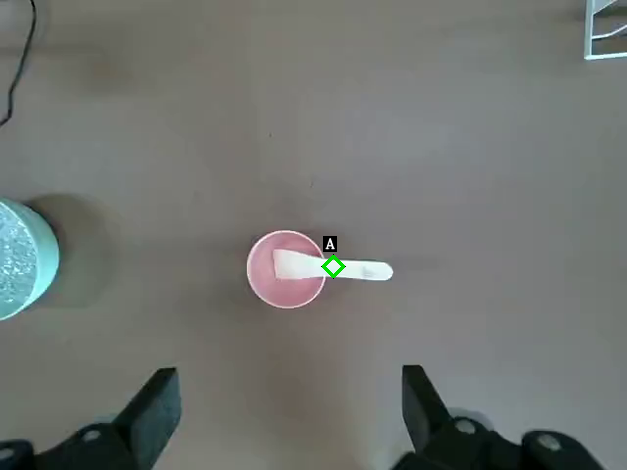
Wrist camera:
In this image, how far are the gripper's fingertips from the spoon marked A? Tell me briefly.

Approximately 15.5 inches.

